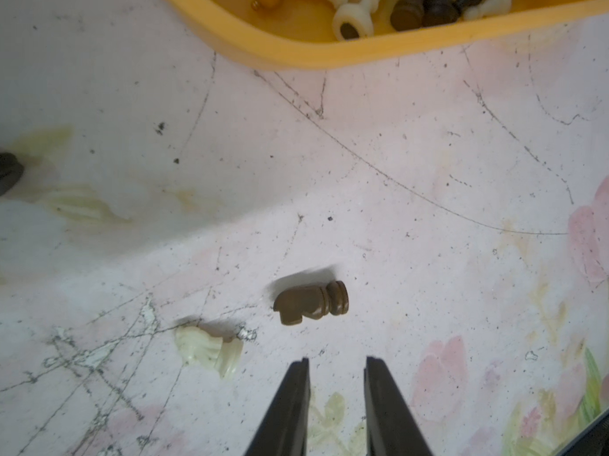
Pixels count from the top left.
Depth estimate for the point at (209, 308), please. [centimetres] Its depth is about 15.4 centimetres.
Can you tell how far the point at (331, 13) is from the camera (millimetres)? I'd estimate 136 millimetres.
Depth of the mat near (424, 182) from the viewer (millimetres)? Around 175 millimetres.
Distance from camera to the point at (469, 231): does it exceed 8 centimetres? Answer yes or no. Yes
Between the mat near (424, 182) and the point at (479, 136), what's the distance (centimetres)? Close to 5.1 centimetres.
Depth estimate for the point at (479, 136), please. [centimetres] I'd say 18.0 centimetres.
